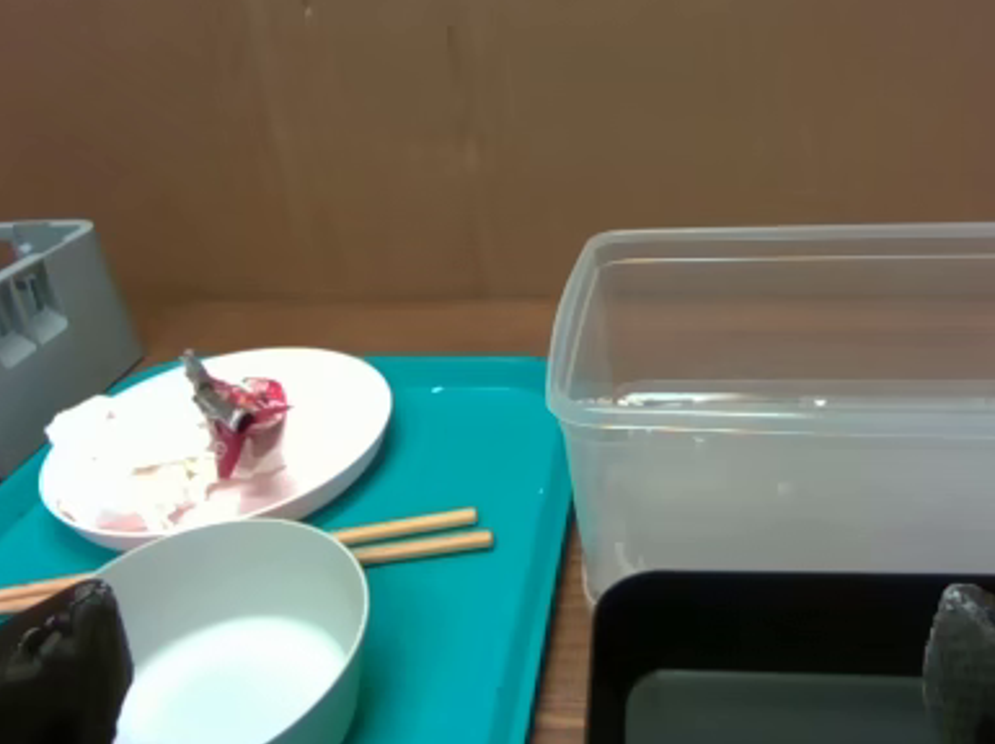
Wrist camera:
[INFO] remaining TCP advance to the white plate at pixel [337, 388] (cm): 36.3
[INFO] left or right from the fingertips to the white plate at pixel [337, 388]: left
[INFO] closer_to_gripper the bowl at pixel [239, 592] or the teal tray at pixel [474, 445]: bowl
